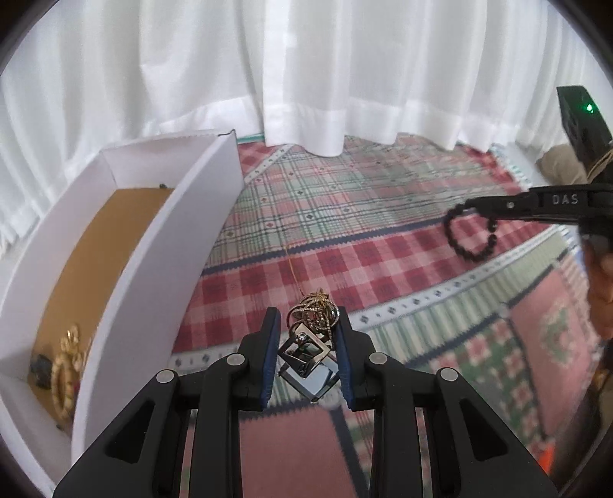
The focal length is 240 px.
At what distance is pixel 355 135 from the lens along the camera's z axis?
0.442 meters

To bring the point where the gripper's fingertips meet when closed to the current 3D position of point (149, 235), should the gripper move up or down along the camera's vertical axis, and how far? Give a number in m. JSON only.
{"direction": "up", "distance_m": 0.050}

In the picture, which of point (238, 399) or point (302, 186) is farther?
point (302, 186)

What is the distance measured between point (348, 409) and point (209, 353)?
0.144m

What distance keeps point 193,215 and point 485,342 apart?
361 millimetres

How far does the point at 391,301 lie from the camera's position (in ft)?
0.799

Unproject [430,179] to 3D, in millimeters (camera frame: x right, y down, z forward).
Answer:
(228, -135, 373)

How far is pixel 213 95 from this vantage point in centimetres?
35.7

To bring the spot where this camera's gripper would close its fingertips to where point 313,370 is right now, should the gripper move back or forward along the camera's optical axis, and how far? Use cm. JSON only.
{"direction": "back", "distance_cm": 2.9}

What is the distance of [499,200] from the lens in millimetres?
150

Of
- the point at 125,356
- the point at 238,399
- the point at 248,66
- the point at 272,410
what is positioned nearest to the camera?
the point at 238,399

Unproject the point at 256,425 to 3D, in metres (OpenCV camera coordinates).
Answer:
(-0.044, 0.156, 0.170)

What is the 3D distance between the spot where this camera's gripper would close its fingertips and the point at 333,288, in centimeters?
12.7

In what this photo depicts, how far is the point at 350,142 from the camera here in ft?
1.414

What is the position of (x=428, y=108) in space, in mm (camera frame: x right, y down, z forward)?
(282, -328, 409)

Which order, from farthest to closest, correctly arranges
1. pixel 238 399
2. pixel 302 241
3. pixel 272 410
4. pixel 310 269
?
pixel 302 241 > pixel 310 269 > pixel 272 410 > pixel 238 399

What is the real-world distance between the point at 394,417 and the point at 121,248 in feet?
1.263

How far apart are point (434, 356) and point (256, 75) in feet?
1.609

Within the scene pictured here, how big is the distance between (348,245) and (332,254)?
0.98 inches

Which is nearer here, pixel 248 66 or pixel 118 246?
pixel 118 246

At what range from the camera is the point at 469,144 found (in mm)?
466

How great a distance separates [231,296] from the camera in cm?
24.7

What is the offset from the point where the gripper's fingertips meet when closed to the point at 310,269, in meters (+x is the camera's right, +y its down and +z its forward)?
(0.007, -0.017, 0.137)

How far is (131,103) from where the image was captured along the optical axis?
0.282m

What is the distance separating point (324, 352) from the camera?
0.336 feet

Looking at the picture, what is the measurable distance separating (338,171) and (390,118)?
174 mm

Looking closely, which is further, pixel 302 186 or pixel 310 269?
pixel 302 186
